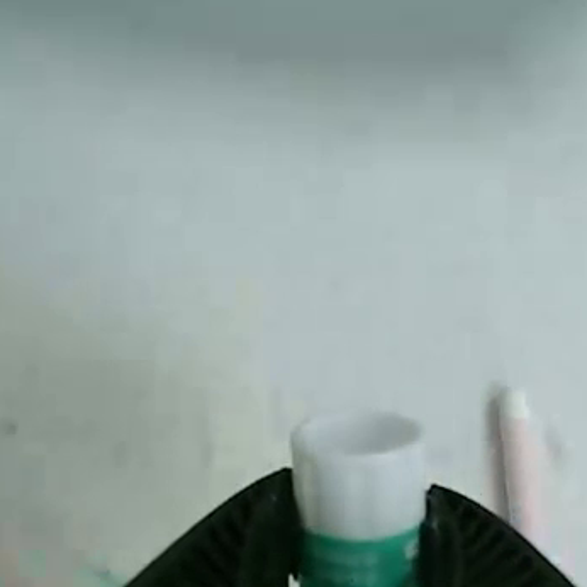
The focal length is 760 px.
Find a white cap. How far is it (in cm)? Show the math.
Position in the image: (357, 465)
Edges: (294, 480), (424, 472)
Size in the image = sqrt((424 - 294)**2 + (480 - 472)**2) = 130 px
Actual size ~ 2.2 cm
Depth = focal length * actual size / size in the image = 760 * 2.2 / 130 = 12.9 cm
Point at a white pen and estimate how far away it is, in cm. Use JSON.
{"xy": [519, 453], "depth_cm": 34.1}
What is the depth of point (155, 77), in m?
0.383
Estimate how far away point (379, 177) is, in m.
0.376
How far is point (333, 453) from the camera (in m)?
0.125
